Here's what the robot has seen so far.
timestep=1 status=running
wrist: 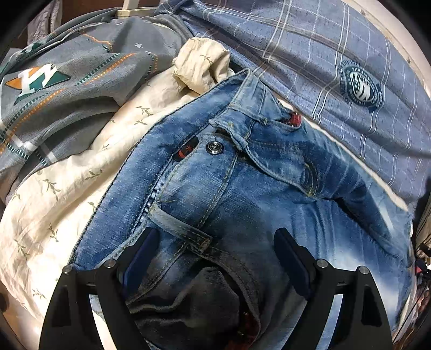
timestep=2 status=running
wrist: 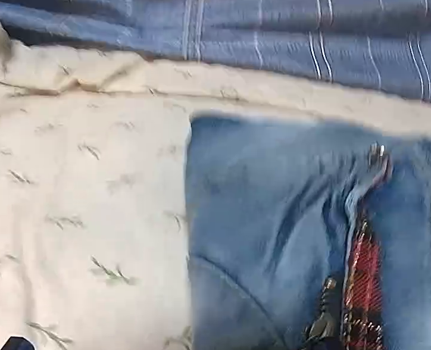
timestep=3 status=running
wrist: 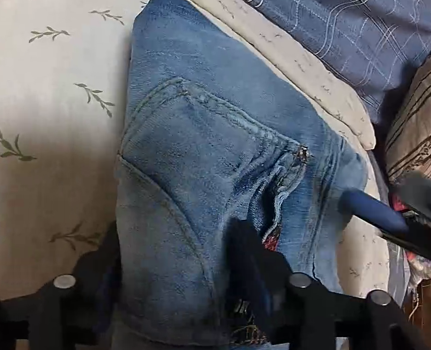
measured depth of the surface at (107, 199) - 136 millimetres
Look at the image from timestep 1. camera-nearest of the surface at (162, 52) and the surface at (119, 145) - the surface at (119, 145)
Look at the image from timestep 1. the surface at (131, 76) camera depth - 146 millimetres
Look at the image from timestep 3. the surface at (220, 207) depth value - 114 millimetres
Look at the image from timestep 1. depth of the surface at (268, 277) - 101 millimetres
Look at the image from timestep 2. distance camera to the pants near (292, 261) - 163 millimetres
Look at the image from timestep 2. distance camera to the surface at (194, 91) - 380 millimetres
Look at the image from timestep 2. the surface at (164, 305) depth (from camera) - 178 millimetres
